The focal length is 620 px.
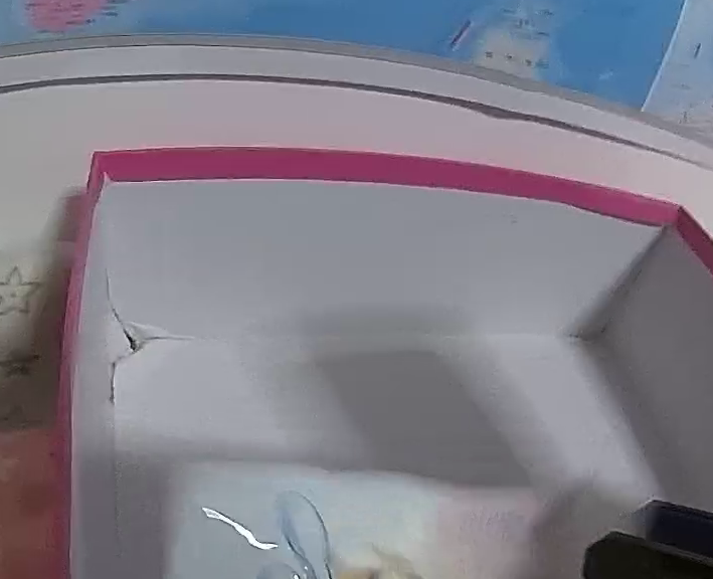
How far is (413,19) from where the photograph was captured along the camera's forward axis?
253 mm

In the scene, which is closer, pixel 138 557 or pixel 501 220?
pixel 138 557

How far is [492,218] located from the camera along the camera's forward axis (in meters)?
0.290

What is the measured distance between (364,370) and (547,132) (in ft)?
0.515

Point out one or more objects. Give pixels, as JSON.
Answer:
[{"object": "pink box", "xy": [92, 458]}]

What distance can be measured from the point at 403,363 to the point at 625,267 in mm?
142

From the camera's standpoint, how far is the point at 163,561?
0.673 feet

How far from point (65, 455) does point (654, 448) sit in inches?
11.88

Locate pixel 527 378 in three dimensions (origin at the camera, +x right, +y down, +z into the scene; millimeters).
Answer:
(94, 45, 328)

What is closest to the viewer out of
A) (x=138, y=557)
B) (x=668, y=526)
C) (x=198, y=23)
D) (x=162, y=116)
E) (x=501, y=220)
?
(x=668, y=526)

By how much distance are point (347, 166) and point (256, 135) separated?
0.046 metres

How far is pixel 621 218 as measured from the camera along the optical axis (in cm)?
30.8

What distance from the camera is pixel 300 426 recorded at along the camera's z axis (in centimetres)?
26.9

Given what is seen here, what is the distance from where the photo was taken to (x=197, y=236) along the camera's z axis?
0.840 feet

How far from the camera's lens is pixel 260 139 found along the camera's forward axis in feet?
0.890

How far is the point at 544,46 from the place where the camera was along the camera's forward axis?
272mm

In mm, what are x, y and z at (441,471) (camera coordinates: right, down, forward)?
(39, 80, 266)

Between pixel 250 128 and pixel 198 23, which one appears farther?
pixel 250 128
